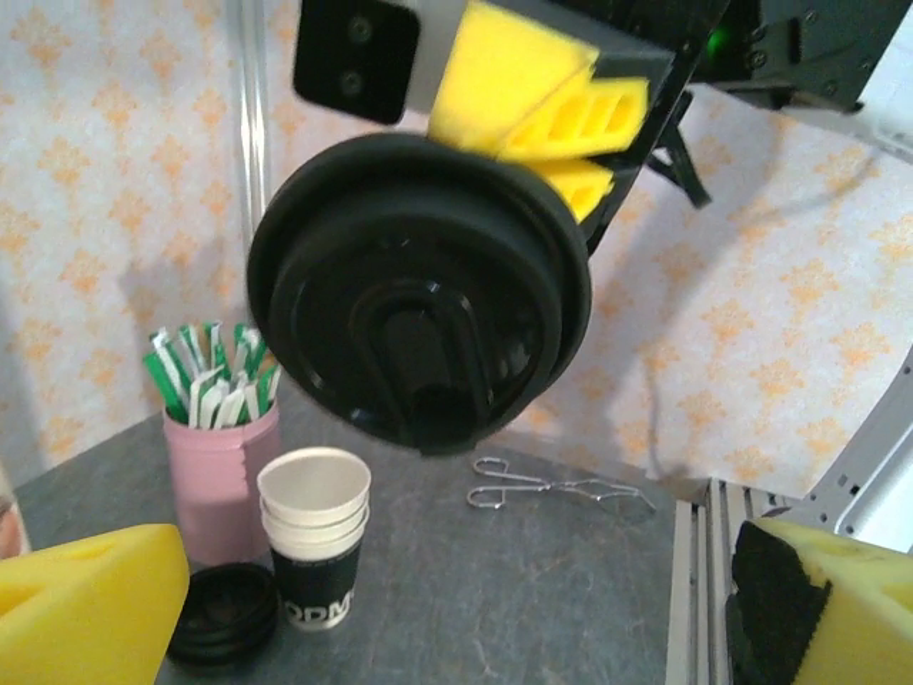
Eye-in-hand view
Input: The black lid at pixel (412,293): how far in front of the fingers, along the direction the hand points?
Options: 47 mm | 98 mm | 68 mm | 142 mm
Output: 47 mm
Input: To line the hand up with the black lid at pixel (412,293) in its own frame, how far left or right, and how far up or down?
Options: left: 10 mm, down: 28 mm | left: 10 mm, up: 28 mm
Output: left: 10 mm, up: 28 mm
